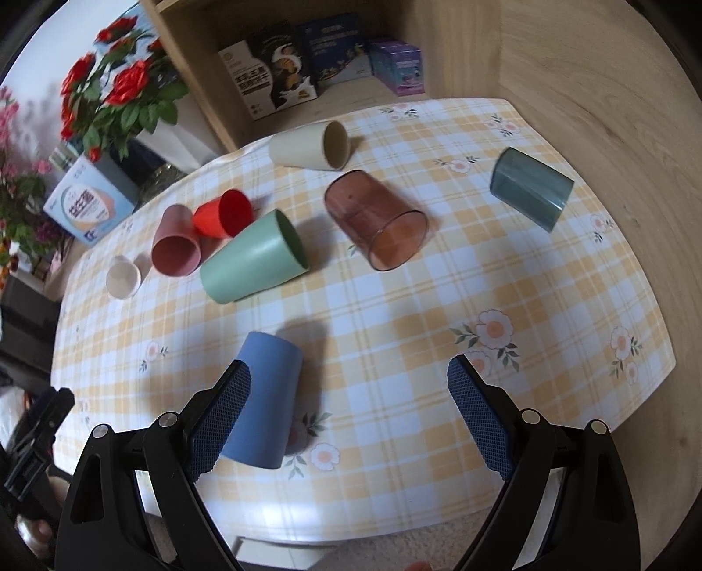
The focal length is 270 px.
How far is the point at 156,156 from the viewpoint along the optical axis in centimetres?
56.2

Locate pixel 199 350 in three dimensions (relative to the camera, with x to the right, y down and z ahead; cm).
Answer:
(-16.9, 6.7, 27.5)

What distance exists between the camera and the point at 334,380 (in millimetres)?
233

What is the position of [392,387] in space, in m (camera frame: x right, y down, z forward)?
(0.040, 0.081, 0.220)

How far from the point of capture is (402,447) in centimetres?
19.6

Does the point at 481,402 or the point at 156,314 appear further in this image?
the point at 156,314

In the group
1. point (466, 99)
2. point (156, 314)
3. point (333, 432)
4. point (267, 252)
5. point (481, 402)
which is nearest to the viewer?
point (481, 402)

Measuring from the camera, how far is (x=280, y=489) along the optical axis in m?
0.195

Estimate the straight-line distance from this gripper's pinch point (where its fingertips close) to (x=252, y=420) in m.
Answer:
0.098

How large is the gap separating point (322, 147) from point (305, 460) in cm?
34.1

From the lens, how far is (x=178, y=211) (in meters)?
0.324

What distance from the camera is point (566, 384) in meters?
0.180

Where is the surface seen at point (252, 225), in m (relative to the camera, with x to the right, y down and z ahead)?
(-0.090, -0.063, 0.245)

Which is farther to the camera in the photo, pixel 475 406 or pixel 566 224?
pixel 566 224

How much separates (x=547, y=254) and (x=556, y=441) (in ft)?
0.844

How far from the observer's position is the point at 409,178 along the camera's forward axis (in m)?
0.320

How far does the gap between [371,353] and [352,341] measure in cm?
2.1

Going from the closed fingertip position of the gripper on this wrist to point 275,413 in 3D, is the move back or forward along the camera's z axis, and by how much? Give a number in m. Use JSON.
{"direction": "forward", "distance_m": 0.054}

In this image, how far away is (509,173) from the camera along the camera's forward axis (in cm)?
23.4

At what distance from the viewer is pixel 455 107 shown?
375mm

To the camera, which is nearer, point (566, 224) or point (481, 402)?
point (481, 402)

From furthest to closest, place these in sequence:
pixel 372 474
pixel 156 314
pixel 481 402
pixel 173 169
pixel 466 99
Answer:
1. pixel 173 169
2. pixel 466 99
3. pixel 156 314
4. pixel 372 474
5. pixel 481 402

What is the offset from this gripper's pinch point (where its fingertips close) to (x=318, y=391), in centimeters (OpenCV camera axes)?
(-2.6, 5.2, 10.3)

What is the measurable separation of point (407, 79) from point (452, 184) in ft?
1.120

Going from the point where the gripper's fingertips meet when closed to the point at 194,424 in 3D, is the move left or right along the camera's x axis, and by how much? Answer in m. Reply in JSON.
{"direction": "left", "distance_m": 0.049}

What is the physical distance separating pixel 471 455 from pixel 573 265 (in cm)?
22.8

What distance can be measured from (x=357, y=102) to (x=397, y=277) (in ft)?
1.507
